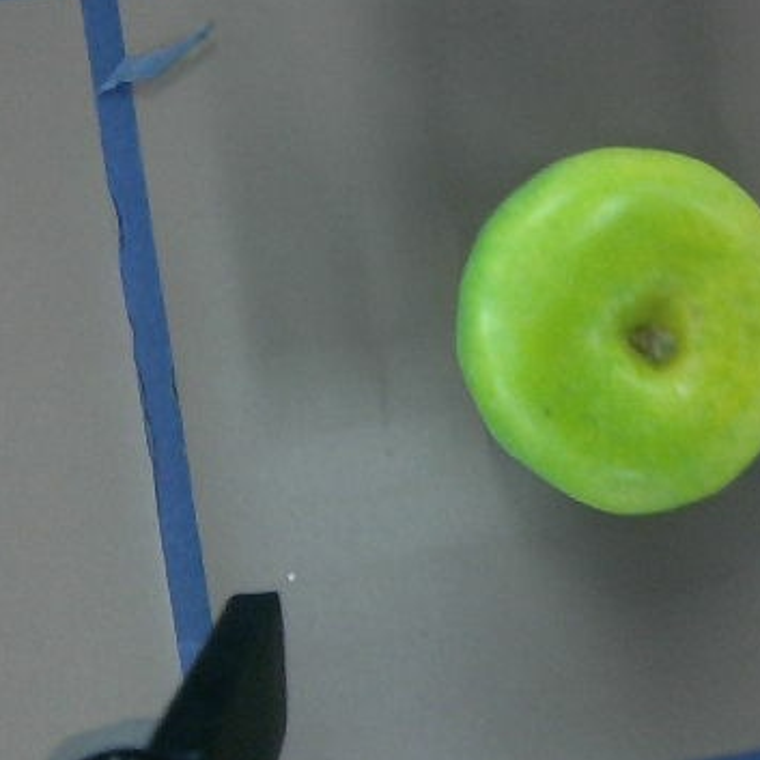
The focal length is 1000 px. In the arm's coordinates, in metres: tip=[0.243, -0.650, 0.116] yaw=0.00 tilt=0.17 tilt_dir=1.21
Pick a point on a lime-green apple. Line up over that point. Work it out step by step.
Lime-green apple: pixel (634, 304)
Going straight down, the gripper lands at: (529, 482)
Error right in the image ~ 0.019 m
Error up in the image ~ 0.049 m
Image right, in the arm's axes = (cos(yaw), sin(yaw)) = (cos(0.00), sin(0.00)) = (1.000, 0.000)
Image up, in the arm's axes = (-sin(yaw), cos(yaw)) = (0.000, 1.000)
Move = error right * image right + error up * image up = 0.019 * (1.000, 0.000) + 0.049 * (0.000, 1.000) = (0.019, 0.049) m
New position = tip + move = (0.243, -0.650) + (0.019, 0.049) = (0.262, -0.601) m
Length of the move = sqrt(0.019**2 + 0.049**2) = 0.053 m
Lined up before moving (within 0.02 m)? 0.053 >= 0.02, so no
